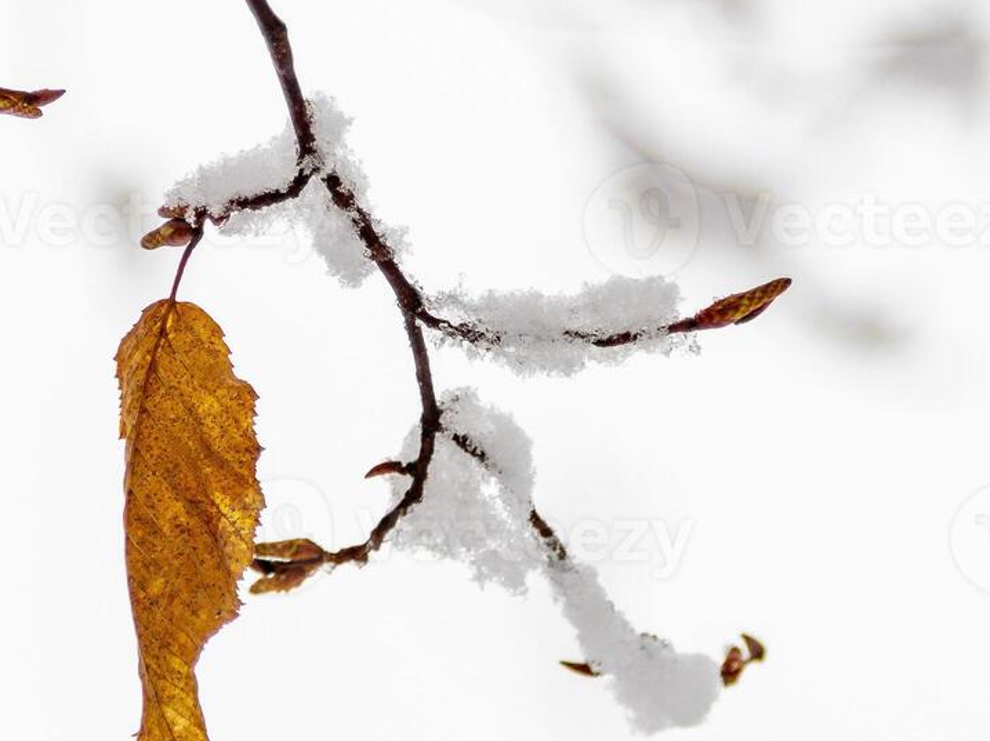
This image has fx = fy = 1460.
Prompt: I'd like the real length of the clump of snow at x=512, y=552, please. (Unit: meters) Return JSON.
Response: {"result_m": 0.054}

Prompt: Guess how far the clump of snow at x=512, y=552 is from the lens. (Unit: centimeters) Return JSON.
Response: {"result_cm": 19.6}

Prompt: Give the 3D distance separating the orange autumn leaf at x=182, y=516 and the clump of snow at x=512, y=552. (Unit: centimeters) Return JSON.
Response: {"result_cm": 4.7}

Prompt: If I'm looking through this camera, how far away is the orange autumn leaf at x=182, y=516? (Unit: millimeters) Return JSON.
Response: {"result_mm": 176}

